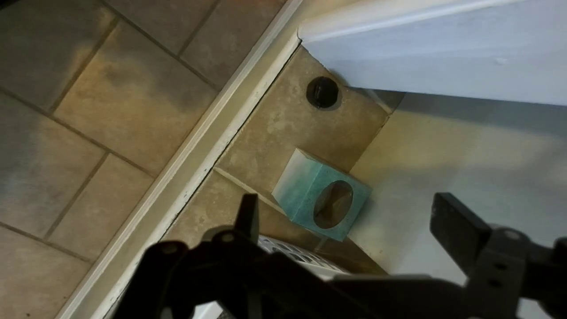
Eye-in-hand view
Input: Tell me the distance between the tissue box at <309, 191> and point <445, 53>. (in centimetres) A rough figure will do.
Output: 29 cm
Input: Tell me the distance between point <25, 287> and point <182, 91>. (in centimetres) A rough figure will do.
Output: 70 cm
Input: Tell me the distance between point <39, 147> and point <357, 254>. (in centimetres) A rough figure will do.
Output: 82 cm
Input: Tell me the distance between point <261, 98> and point <1, 123>. (in centimetres) A rough figure will do.
Output: 67 cm
